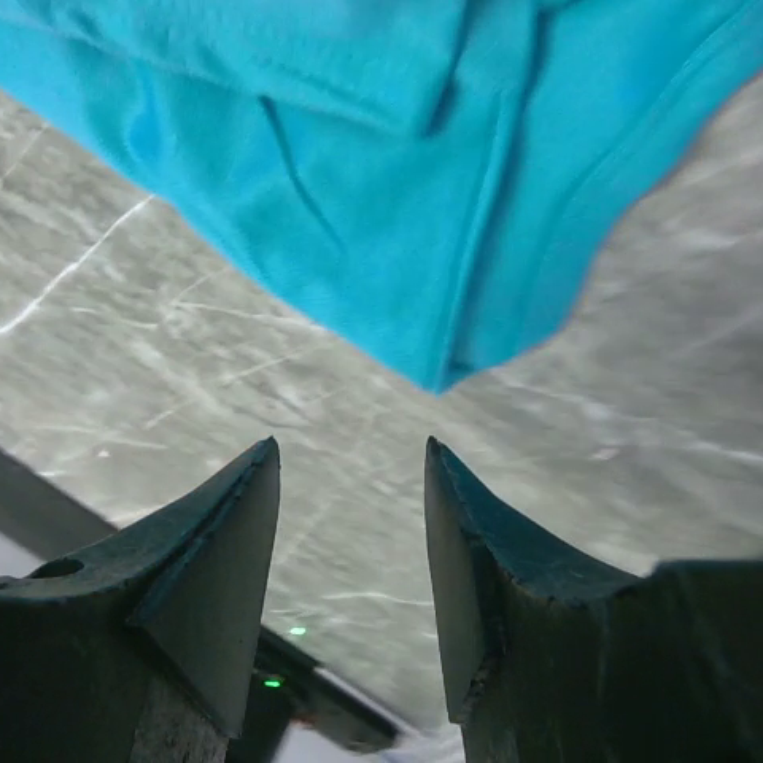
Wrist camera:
Prompt: How much left-right adjustment before the fingers are lined up with the teal cloth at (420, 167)? Use meters.
Response: 0.017 to the right

Prompt: Going 0.04 m along the direction the fingers point: short of the teal cloth still? Write 1 for yes and 0 for no.
Response: 1

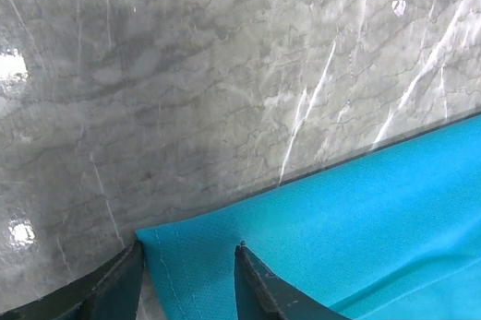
Prompt: How much left-right adjustment before the fingers are lined up with the teal cloth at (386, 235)? Use meters.
Response: 0.104 to the right

Prompt: Going 0.01 m along the direction the fingers point: short of the teal cloth still? Write 1 for yes and 0 for no.
Response: 1

